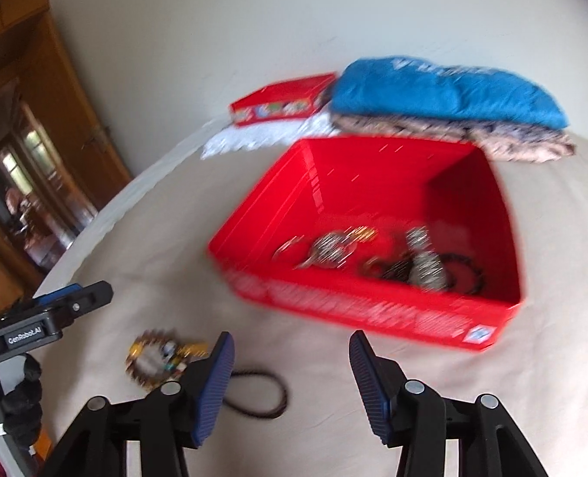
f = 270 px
distance the surface at <245, 47> and the surface at <137, 467>
Measure in centimeters. A rough figure will do. Tell me briefly.
Answer: ~100 cm
What's the distance to the surface at <263, 49> from the camera position in centimeters? A rough figure will do. Tell me briefly.
Answer: The surface at <263, 49> sits about 69 cm away.
Say the depth of the surface at <113, 152>. Measure in centimeters. A rough figure will do. Tell me briefly.
Answer: 122 cm, roughly.
Which is the far one, the surface at <369, 91> or the surface at <137, 467>? Tell me briefly.
Answer: The surface at <369, 91> sits farther back.
